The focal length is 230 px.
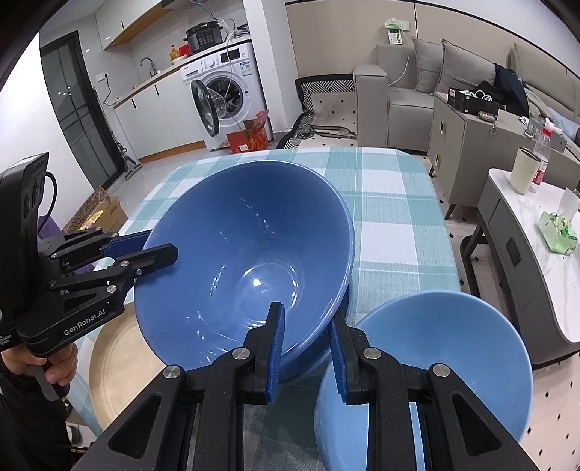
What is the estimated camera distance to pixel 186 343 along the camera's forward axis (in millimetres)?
140

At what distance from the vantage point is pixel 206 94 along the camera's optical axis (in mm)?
1193

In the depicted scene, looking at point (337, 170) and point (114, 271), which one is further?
point (337, 170)

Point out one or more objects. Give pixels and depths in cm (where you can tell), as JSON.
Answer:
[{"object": "lighter blue bowl", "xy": [463, 351], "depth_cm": 13.5}, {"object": "beige plate", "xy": [117, 369]}, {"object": "checked tablecloth", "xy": [399, 238], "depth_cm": 29.3}, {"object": "large blue bowl", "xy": [237, 257], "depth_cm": 21.5}]

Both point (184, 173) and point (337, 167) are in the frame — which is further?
point (184, 173)

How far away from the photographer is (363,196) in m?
0.368

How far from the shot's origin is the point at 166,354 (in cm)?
11.9

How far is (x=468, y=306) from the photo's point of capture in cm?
13.1

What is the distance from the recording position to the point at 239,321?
0.184m

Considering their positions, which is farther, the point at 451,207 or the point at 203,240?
the point at 451,207

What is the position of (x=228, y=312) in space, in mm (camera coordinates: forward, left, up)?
(188, 55, -67)

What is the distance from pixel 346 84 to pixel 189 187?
5.889 ft

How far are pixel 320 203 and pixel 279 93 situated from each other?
1606 millimetres

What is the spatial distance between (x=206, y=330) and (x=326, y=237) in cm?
11.9

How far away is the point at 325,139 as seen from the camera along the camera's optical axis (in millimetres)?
1588

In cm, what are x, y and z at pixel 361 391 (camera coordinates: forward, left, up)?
(5.8, -2.2, -4.9)

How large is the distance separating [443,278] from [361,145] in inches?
50.96

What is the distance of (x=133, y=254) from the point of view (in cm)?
14.5
